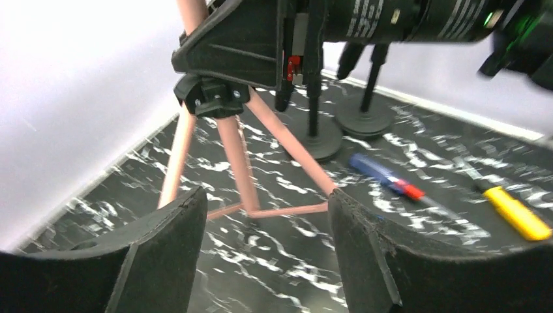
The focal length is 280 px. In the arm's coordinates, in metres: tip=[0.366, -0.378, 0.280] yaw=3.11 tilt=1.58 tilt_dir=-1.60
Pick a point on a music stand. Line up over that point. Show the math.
Music stand: at (296, 151)
Spot straight below the gripper: (282, 308)
Gap right in the picture ~ 0.020 m
Gap up in the picture ~ 0.083 m
Picture right, in the arm's axes = (cos(yaw), sin(yaw)) = (cos(3.11), sin(3.11)) = (-1.000, 0.032)
Picture up, in the arm's axes = (-sin(yaw), cos(yaw)) = (-0.032, -1.000)
Move = gap right * picture right + gap up * picture up = 0.020 * (-1.000, 0.032) + 0.083 * (-0.032, -1.000) = (-0.023, -0.082) m
New position = tip + move = (0.366, -0.378) + (-0.023, -0.082) = (0.343, -0.460) m
Length of the move = sqrt((-0.023)**2 + (-0.082)**2) = 0.085 m
Lined up before moving (within 0.02 m)? 0.085 >= 0.02, so no
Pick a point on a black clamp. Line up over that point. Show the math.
Black clamp: at (214, 97)
Spot straight below the gripper: (282, 308)
Gap right in the picture ~ -0.043 m
Gap up in the picture ~ 0.095 m
Picture right, in the arm's axes = (cos(yaw), sin(yaw)) = (cos(3.11), sin(3.11)) = (-1.000, 0.032)
Picture up, in the arm's axes = (-sin(yaw), cos(yaw)) = (-0.032, -1.000)
Move = gap right * picture right + gap up * picture up = -0.043 * (-1.000, 0.032) + 0.095 * (-0.032, -1.000) = (0.040, -0.096) m
New position = tip + move = (0.366, -0.378) + (0.040, -0.096) = (0.406, -0.474) m
Length of the move = sqrt(0.040**2 + (-0.096)**2) = 0.104 m
Lined up before moving (within 0.02 m)? 0.104 >= 0.02, so no
